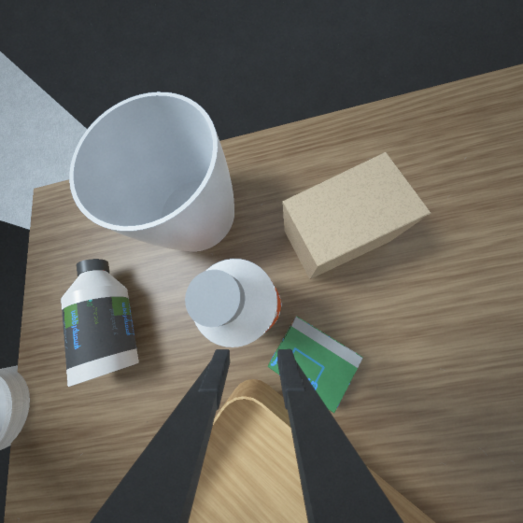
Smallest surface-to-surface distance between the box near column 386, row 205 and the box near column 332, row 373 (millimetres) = 43
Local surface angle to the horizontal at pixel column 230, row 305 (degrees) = 0
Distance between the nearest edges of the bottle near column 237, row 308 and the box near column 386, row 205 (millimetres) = 38
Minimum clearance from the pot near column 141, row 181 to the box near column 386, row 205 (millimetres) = 54
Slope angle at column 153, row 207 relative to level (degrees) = 78
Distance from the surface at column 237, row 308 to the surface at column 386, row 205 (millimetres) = 150
